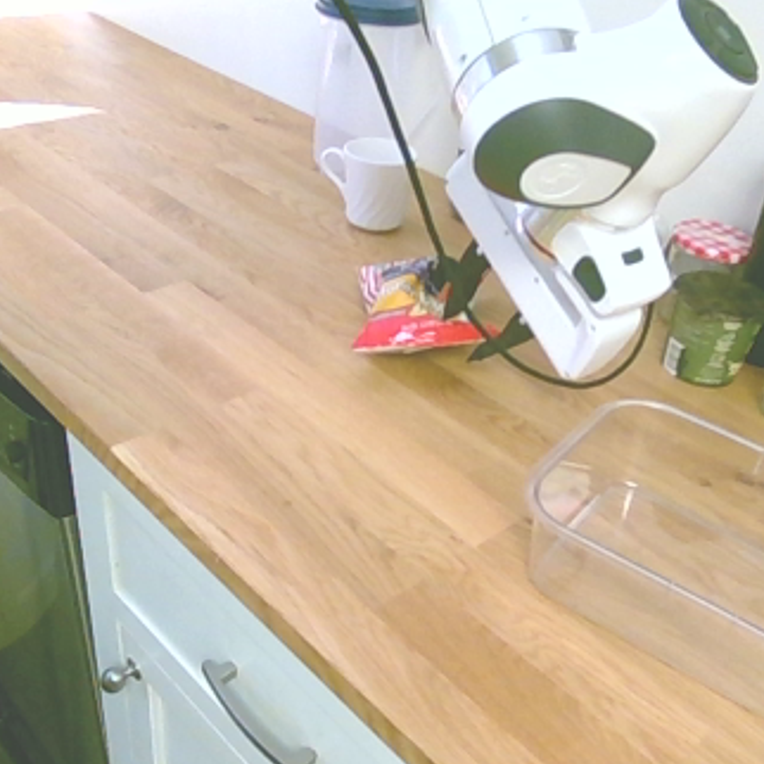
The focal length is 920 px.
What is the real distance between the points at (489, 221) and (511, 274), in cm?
4.5
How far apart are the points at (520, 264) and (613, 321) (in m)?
0.092
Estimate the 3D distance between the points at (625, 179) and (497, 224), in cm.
17.1
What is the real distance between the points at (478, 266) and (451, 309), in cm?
6.0
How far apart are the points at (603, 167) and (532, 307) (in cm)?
18.2
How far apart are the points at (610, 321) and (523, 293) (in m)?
0.084
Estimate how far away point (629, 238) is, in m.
0.642
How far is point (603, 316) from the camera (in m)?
0.637
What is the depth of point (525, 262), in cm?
70.1
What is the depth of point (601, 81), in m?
0.513
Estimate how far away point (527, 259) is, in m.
0.698
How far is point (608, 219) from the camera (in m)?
0.615
